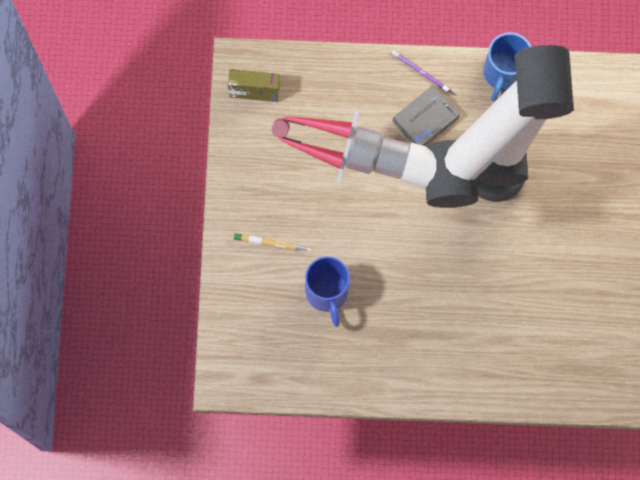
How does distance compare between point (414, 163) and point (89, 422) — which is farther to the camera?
point (89, 422)

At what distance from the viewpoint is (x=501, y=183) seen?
2.761 metres

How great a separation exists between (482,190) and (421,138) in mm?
136

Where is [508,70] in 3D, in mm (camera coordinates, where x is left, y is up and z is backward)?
(-322, 290, -2896)

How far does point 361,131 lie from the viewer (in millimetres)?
2534

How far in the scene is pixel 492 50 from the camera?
2.869 metres

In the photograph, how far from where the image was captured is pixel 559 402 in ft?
9.085

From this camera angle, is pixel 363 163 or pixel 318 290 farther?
pixel 318 290

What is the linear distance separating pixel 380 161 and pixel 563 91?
1.032ft

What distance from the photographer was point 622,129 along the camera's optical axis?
2.877m

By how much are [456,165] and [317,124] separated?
0.218 m

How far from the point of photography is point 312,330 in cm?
279.5

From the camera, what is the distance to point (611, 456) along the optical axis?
340.5 cm

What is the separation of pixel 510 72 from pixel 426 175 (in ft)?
1.465

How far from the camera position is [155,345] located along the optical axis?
11.327ft

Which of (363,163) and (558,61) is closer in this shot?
(558,61)

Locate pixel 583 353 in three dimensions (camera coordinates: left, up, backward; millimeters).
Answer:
(-434, -187, -2788)
